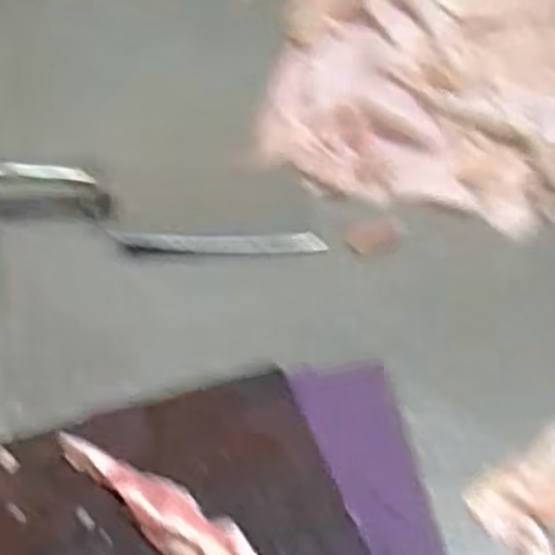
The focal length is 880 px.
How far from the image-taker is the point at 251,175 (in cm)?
81.4

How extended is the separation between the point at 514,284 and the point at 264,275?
21.4cm

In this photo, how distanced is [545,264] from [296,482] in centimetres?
31.9

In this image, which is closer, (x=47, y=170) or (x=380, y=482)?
(x=380, y=482)

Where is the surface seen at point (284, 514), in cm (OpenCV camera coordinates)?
(0.5, 16.0, 59.0)

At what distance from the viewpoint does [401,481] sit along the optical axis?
0.623m

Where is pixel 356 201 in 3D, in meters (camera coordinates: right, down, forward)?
(0.072, -0.069, 0.807)

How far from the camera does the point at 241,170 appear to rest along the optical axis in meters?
0.820

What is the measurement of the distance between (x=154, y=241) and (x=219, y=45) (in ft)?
0.961

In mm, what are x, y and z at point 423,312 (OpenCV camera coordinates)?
(122, 29, 736)

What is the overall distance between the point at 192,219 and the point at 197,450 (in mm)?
233

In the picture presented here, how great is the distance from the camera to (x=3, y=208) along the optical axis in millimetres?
748

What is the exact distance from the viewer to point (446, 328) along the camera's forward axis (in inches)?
28.87

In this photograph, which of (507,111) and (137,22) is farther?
(137,22)

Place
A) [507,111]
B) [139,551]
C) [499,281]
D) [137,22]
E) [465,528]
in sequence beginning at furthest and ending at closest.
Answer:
[137,22]
[507,111]
[499,281]
[465,528]
[139,551]

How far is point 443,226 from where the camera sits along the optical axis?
0.793 m

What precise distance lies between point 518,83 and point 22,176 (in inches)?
18.36

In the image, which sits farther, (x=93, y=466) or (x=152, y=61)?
(x=152, y=61)

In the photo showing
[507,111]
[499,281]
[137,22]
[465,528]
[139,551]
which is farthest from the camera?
[137,22]

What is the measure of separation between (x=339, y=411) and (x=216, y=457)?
0.326 ft

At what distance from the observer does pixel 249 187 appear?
31.65 inches

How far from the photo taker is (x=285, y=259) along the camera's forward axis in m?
0.760

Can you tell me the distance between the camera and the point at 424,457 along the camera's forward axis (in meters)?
0.650
